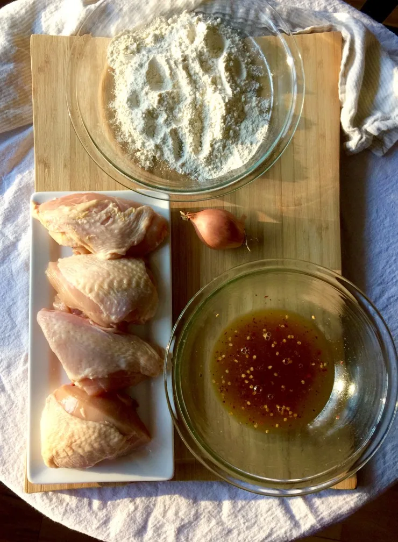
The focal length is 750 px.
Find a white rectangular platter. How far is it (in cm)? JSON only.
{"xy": [55, 375], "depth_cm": 83.7}
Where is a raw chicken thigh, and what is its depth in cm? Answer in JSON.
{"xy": [102, 225], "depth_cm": 81.9}
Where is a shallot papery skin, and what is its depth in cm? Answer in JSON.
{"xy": [217, 228], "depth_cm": 82.9}
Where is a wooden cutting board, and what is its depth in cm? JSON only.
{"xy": [265, 201], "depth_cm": 86.2}
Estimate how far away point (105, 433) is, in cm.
79.9
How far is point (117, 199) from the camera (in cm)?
83.2
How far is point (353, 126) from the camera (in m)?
0.863
